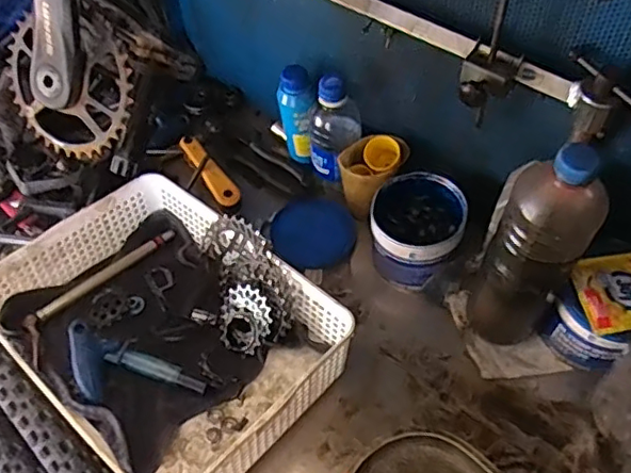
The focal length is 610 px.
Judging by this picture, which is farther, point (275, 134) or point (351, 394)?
point (275, 134)

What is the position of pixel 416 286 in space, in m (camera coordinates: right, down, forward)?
(0.110, 0.054, 0.672)

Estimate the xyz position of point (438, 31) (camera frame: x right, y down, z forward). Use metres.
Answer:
(0.114, -0.189, 0.567)

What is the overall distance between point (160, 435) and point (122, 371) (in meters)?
0.088

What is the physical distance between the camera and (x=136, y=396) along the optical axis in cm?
61.2

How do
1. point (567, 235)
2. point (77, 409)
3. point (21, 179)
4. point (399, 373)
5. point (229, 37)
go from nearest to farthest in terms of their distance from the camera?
point (567, 235)
point (77, 409)
point (399, 373)
point (21, 179)
point (229, 37)

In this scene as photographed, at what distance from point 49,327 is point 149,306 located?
10.6 cm

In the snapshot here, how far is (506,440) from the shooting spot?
600mm

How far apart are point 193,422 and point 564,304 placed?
0.378 meters

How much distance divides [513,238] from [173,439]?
368 millimetres

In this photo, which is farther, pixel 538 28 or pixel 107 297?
pixel 107 297

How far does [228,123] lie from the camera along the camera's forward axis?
33.10 inches

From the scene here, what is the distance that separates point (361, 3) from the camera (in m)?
0.593

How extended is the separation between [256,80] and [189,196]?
0.204 meters

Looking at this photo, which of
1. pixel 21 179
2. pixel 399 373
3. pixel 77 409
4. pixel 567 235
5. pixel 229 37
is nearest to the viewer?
pixel 567 235

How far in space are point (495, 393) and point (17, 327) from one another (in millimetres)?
505

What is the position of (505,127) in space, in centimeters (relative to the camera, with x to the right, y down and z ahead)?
(19.2, -11.0, 61.9)

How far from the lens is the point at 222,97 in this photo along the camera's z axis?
2.843ft

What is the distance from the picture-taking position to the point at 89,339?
0.616m

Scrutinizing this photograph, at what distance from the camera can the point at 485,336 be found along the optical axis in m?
0.655

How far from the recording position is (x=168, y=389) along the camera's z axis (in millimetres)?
621

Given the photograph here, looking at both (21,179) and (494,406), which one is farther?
(21,179)

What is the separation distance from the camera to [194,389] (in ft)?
2.015
